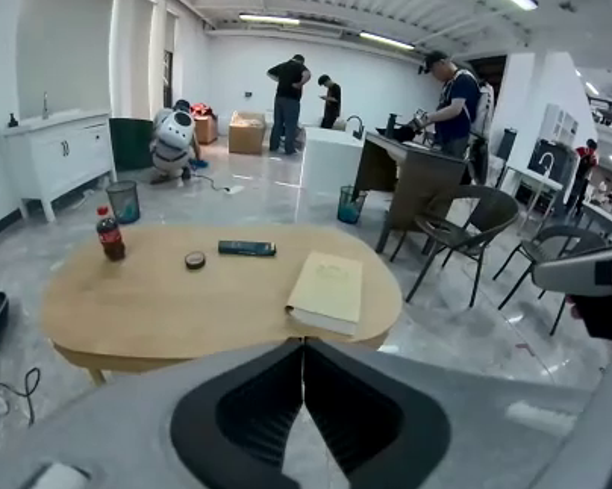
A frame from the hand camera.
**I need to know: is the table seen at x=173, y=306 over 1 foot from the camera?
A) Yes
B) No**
A

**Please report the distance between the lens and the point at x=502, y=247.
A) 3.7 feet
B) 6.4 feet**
B

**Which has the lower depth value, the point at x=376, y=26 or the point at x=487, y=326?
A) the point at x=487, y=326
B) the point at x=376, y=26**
A

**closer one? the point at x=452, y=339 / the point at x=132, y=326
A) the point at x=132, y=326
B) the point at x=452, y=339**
A

